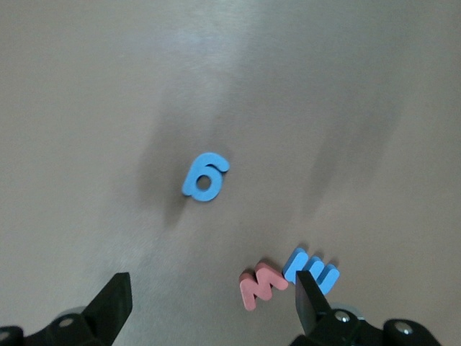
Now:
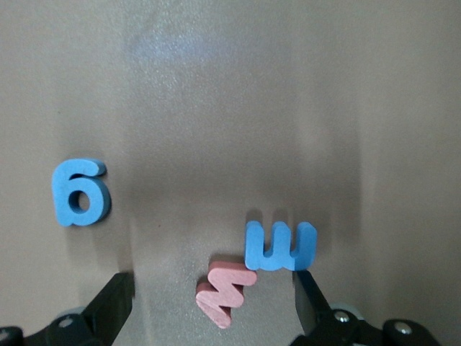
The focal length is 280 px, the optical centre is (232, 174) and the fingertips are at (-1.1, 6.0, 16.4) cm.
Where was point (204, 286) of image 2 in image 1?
[249, 276]
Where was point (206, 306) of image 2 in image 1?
[244, 291]
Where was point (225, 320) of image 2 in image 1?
[251, 305]
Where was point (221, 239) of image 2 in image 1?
[274, 250]
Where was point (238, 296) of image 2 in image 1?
[268, 293]
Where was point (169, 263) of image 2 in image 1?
[234, 250]
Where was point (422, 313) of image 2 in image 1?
out of view
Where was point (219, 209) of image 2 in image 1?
[284, 230]
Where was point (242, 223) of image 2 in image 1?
[293, 247]
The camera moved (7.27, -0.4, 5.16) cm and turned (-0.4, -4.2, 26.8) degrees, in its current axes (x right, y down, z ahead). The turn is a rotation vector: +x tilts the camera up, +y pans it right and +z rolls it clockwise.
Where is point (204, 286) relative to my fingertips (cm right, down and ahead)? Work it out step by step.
Same point in image 1: (249, 276)
Lens distortion: small
With the camera's turn undone = (249, 276) rotated by (0.4, 4.2, -26.8) degrees = (313, 252)
Disparity in x = 313 − 204 = 109 px
Pixels from centre = 313 − 232 = 81 px
Depth = (focal length × move right − pixels from centre × move ahead) / disparity = (280 × 7.27 − 81 × 5.16) / 109 = (2035.6 − 417.96) / 109 = 1617.64 / 109 = 14.8 cm
Right of the camera = (x − centre x) × depth / focal length = (204 − 232) × 14.8 / 280 = -1.5 cm
Down from the camera = (y − centre y) × depth / focal length = (286 − 174) × 14.8 / 280 = 5.9 cm
From the fingertips = (right, down, depth) − fingertips = (-1.5, 5.9, 14.8) − (-1.1, 6.0, 16.4) = (-0.4, -0.1, -1.6) cm
Between the fingers? yes
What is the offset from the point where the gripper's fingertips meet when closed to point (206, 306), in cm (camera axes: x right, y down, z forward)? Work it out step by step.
Same point in image 1: (244, 291)
Lens distortion: small
With the camera's turn undone = (244, 291) rotated by (0.4, 4.2, -26.8) degrees = (316, 267)
Disparity in x = 316 − 206 = 110 px
Pixels from centre = 316 − 232 = 84 px
Depth = (focal length × move right − pixels from centre × move ahead) / disparity = (280 × 7.27 − 84 × 5.16) / 110 = (2035.6 − 433.44) / 110 = 1602.16 / 110 = 14.6 cm
Right of the camera = (x − centre x) × depth / focal length = (206 − 232) × 14.6 / 280 = -1.4 cm
Down from the camera = (y − centre y) × depth / focal length = (306 − 174) × 14.6 / 280 = 6.9 cm
From the fingertips = (right, down, depth) − fingertips = (-1.4, 6.9, 14.6) − (-1.1, 6.0, 16.4) = (-0.3, 0.9, -1.8) cm
Between the fingers? yes
